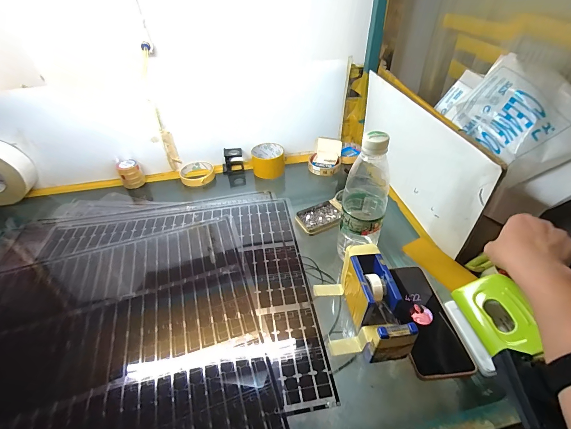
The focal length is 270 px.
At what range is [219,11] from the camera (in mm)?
768

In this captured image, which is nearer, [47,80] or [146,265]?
[146,265]

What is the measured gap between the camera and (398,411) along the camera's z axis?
1.507ft

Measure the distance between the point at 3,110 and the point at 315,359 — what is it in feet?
2.45

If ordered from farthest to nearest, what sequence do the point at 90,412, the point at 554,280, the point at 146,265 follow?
the point at 146,265
the point at 90,412
the point at 554,280

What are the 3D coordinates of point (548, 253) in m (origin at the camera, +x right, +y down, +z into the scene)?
(0.285, 0.042, 0.298)

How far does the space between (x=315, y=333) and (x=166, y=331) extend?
215 millimetres

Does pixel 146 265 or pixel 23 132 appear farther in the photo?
pixel 23 132

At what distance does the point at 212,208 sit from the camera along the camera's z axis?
0.60 m

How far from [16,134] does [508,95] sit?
919 mm

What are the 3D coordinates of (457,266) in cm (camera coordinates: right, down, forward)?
(29.8, 9.1, 47.7)

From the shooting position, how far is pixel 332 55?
90.3 centimetres

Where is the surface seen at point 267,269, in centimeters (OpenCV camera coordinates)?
(-3.1, 9.3, 46.8)

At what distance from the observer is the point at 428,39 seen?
0.71 meters

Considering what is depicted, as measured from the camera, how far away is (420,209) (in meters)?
0.54

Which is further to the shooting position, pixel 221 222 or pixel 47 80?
pixel 47 80

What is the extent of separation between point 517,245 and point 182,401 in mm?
433

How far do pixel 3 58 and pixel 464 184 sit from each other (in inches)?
35.27

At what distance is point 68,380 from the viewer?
353 millimetres

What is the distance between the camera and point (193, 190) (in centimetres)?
73.4

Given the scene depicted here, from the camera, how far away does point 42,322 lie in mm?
434

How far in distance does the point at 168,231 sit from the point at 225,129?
0.36 m

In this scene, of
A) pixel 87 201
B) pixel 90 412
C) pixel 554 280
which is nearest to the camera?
pixel 554 280
